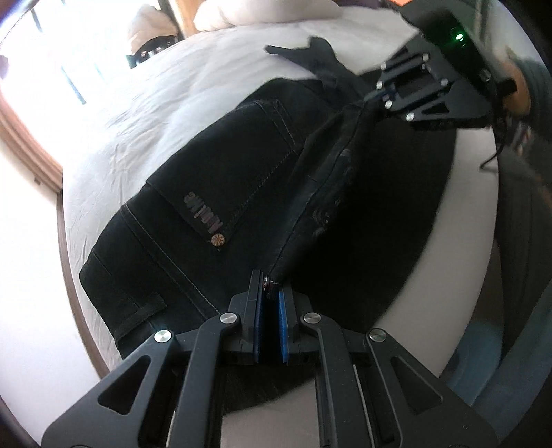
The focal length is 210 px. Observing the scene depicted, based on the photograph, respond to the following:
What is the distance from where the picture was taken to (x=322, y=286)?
14.7cm

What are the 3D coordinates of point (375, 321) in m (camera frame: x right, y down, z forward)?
(0.077, 0.074, 0.135)

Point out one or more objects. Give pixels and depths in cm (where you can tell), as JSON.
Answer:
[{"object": "white pillow", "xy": [262, 13]}, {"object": "bed", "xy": [145, 114], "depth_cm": 37.3}]

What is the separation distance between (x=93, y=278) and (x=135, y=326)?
65 mm

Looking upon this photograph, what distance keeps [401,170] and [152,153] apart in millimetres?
338

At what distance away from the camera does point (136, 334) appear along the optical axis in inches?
4.96

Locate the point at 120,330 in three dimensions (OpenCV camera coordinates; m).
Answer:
(-0.127, 0.089, 0.128)

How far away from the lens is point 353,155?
0.16 metres

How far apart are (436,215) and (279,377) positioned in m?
0.20

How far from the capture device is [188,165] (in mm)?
177

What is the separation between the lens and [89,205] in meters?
0.26

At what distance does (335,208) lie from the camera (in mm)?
148

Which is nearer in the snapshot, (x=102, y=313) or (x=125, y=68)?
(x=102, y=313)

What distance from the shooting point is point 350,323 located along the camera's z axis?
133mm

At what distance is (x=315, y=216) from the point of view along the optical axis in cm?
14.4

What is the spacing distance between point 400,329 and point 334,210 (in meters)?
0.11

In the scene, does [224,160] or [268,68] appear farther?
[268,68]

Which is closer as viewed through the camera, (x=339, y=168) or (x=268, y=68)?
(x=339, y=168)
